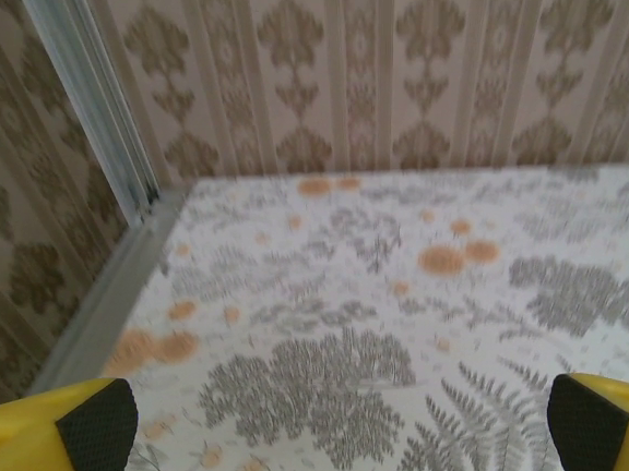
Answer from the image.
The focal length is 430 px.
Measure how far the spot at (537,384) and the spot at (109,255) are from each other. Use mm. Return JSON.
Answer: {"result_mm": 463}
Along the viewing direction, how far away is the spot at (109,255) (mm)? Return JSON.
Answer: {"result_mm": 511}
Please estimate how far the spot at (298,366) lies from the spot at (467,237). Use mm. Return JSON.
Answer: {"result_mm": 212}
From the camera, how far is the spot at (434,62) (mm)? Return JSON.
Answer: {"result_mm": 444}
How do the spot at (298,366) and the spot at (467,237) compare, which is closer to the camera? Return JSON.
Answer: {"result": "spot at (298,366)"}
